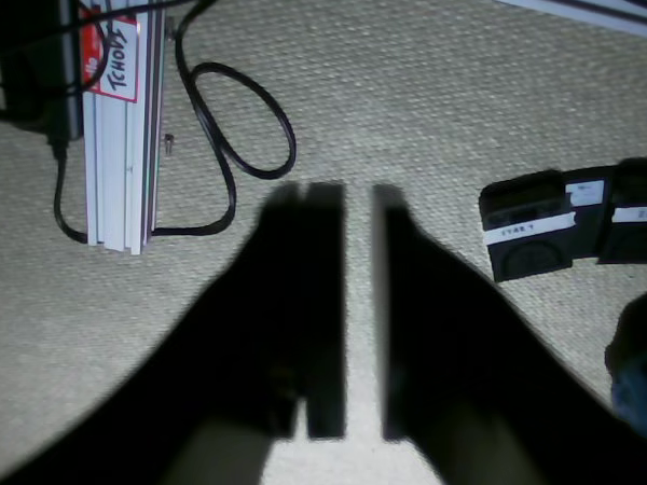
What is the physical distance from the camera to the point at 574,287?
2.607 ft

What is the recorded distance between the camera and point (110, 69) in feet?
1.887

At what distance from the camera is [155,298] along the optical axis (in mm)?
842

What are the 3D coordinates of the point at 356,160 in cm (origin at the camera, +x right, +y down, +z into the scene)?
(4.0, -9.6, 69.8)

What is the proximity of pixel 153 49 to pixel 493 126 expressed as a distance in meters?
0.365

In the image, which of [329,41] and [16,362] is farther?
[16,362]

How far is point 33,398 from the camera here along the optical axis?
0.979 meters

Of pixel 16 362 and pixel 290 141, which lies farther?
pixel 16 362

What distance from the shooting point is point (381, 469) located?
39.43 inches

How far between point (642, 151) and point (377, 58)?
323 millimetres

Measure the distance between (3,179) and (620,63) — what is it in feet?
2.404

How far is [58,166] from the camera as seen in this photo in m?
0.743

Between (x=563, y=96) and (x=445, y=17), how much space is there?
157 mm

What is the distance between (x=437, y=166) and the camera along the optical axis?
2.281 feet

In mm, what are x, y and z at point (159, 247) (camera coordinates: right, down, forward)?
(-215, 7, 793)

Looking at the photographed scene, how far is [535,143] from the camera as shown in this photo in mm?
671

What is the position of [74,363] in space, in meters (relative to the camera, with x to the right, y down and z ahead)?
(-0.383, 0.189, 0.927)

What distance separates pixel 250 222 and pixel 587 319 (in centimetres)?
49.4

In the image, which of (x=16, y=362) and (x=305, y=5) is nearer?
(x=305, y=5)

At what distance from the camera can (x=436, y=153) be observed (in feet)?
2.253

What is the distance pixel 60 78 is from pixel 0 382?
1.965 ft
